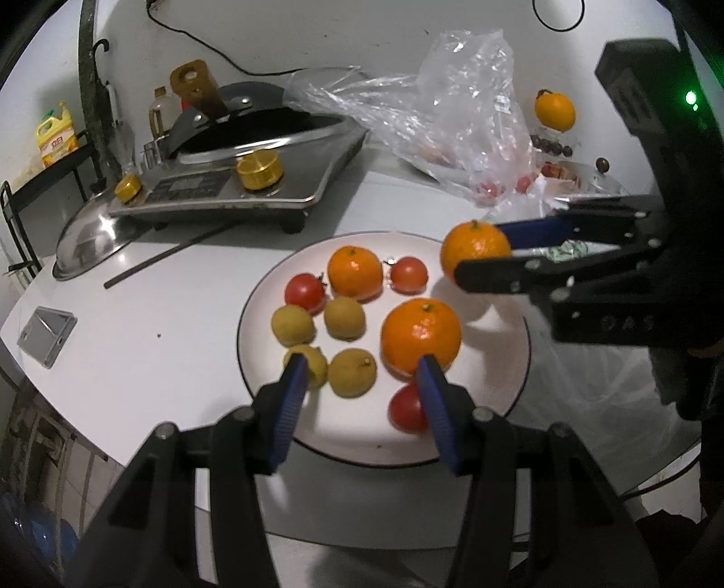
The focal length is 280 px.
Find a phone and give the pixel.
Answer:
(45, 335)

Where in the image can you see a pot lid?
(86, 244)

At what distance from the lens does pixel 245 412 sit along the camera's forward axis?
75 millimetres

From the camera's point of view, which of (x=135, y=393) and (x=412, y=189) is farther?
(x=412, y=189)

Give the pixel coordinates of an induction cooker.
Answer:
(235, 181)

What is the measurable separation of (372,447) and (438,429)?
53 millimetres

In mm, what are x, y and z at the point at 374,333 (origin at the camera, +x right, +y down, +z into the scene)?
(9, 27, 180)

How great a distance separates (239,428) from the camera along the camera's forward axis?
68 millimetres

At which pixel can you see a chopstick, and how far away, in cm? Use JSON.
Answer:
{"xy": [151, 262], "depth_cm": 26.0}

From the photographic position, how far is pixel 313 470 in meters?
0.122

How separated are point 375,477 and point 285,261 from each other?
15.4cm

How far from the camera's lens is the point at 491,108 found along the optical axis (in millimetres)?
298

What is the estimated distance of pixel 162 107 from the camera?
1.513ft

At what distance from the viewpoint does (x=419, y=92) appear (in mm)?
277

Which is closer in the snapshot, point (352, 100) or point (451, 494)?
point (451, 494)

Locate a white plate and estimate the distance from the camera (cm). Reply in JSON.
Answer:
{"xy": [493, 398], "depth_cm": 12.7}

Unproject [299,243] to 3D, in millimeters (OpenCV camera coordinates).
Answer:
(-62, -50, 275)

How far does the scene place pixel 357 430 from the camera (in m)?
0.130

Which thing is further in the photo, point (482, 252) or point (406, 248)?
point (406, 248)

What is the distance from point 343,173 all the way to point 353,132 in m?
0.099

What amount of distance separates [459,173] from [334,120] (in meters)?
0.193

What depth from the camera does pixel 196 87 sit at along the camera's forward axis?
0.485 feet
